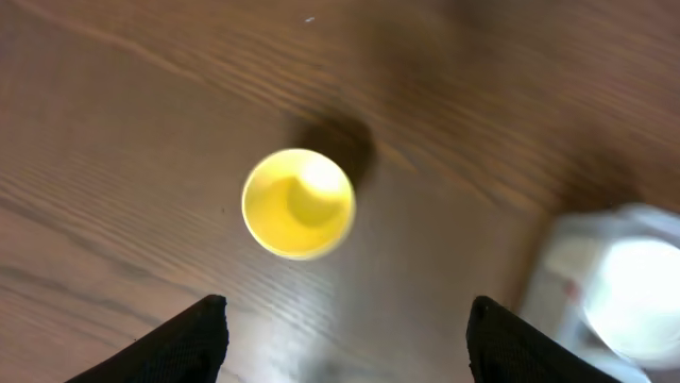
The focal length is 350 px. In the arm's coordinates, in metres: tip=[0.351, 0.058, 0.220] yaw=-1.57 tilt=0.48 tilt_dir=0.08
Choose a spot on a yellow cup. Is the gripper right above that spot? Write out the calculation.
Yellow cup: at (299, 193)
Going straight down, the gripper lands at: (351, 234)
Error right in the image ~ -0.049 m
Error up in the image ~ 0.038 m
Image right, in the arm's axes = (cos(yaw), sin(yaw)) = (cos(-1.57), sin(-1.57)) = (0.001, -1.000)
Image up, in the arm's axes = (-sin(yaw), cos(yaw)) = (1.000, 0.001)
Move = error right * image right + error up * image up = -0.049 * (0.001, -1.000) + 0.038 * (1.000, 0.001) = (0.038, 0.049) m
New position = tip + move = (0.351, 0.058) + (0.038, 0.049) = (0.389, 0.107) m
Length of the move = sqrt(0.038**2 + 0.049**2) = 0.062 m
Lined up (within 0.02 m)? 0.062 >= 0.02, so no
